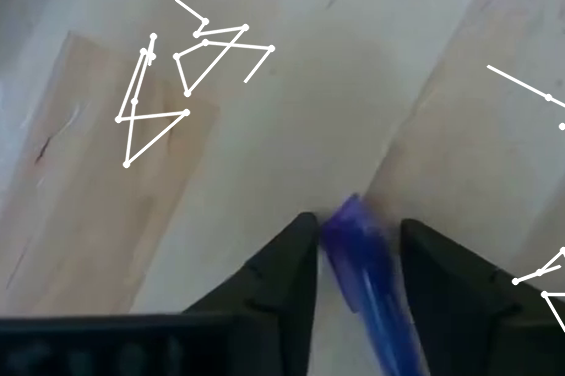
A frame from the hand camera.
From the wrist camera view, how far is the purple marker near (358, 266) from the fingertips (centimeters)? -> 1.1 centimetres
